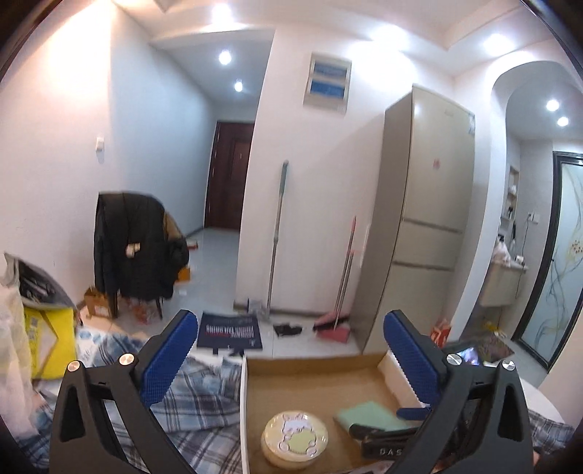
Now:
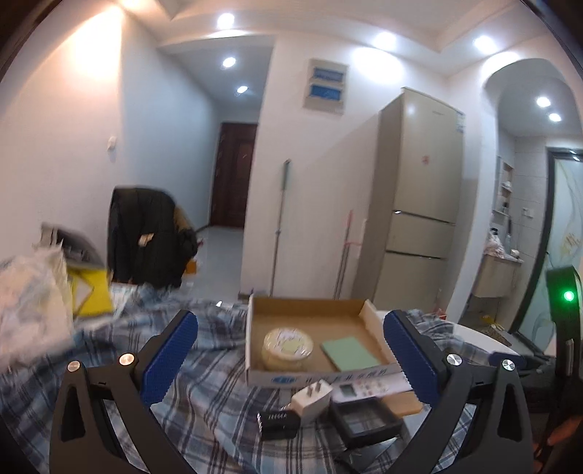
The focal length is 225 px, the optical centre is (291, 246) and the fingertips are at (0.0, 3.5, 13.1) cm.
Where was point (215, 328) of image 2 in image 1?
[200, 403]
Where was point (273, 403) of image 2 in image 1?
out of view
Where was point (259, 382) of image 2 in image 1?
out of view
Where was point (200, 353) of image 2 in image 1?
[184, 435]
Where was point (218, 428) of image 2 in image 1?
out of view
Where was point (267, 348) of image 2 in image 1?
[270, 446]
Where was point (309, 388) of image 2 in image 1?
out of view
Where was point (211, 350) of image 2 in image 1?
[198, 431]
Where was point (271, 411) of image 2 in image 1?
out of view
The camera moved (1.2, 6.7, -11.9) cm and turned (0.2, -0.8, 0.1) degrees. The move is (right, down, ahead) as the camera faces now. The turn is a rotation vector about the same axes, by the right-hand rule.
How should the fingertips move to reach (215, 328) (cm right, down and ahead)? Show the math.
Same point in image 1: (200, 403)
Lens distortion: too large to triangulate
Depth by eye ≈ 34.4 cm
Right of the camera ≈ -12.8 cm
Down from the camera ≈ 13.9 cm
From the fingertips = (right, down, depth) − fingertips = (-12.8, 13.9, 34.4) − (0.0, 3.5, 13.1) = (-12.8, 10.4, 21.3) cm
If I closed now, would that point be between the fingertips? no
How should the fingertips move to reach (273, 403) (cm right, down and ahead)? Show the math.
Same point in image 1: out of view, so can't triangulate
Depth by eye ≈ 23.2 cm
Right of the camera ≈ -2.3 cm
Down from the camera ≈ 19.8 cm
From the fingertips = (right, down, depth) − fingertips = (-2.3, 19.8, 23.2) − (0.0, 3.5, 13.1) = (-2.3, 16.3, 10.1) cm
If I closed now, would that point be between the fingertips? no
